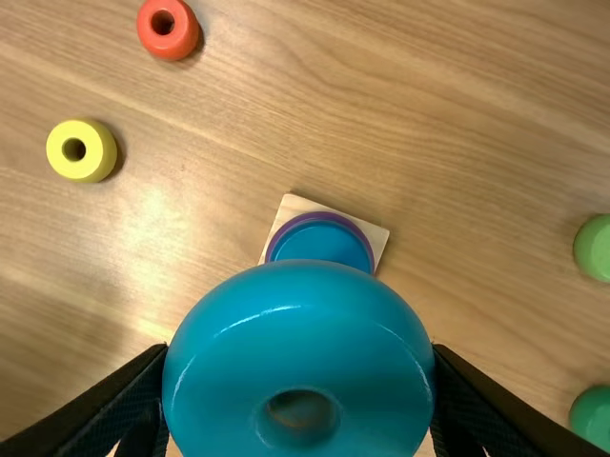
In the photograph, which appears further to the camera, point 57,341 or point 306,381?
point 57,341

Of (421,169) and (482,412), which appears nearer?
(482,412)

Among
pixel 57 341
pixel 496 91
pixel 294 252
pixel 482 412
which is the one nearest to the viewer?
pixel 482 412

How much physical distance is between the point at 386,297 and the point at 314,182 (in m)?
0.22

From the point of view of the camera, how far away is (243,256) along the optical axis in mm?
295

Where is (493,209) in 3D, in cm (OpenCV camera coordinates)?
(15.4, -1.6, 29.1)

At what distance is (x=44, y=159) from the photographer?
0.29 m

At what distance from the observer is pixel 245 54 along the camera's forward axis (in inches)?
11.02

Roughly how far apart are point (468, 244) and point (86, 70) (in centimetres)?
32.8

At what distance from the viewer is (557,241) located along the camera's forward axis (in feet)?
0.96

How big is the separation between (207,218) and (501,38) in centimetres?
26.5

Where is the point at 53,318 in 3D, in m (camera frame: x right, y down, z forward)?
(-0.201, 0.073, 0.300)

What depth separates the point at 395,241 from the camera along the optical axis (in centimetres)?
29.4

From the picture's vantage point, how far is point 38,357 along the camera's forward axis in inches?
11.96

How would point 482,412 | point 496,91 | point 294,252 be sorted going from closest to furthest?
1. point 482,412
2. point 294,252
3. point 496,91

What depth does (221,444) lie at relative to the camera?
0.256 feet

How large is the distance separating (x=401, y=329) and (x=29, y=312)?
33.4cm

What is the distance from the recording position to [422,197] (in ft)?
0.95

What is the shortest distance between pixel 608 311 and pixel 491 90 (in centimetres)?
20.4

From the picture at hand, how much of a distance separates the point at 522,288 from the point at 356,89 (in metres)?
0.21

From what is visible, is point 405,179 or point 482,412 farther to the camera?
point 405,179

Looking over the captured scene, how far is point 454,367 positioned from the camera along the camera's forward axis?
0.254 feet

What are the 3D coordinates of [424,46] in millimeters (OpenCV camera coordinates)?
(95, -140, 279)
